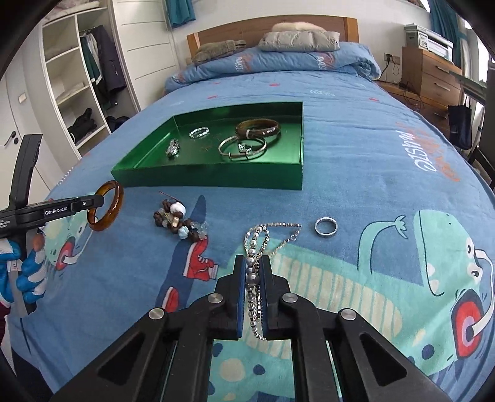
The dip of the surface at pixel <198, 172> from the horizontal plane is 85 deg.
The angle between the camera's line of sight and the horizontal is 46 deg.
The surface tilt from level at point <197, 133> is 1 deg.
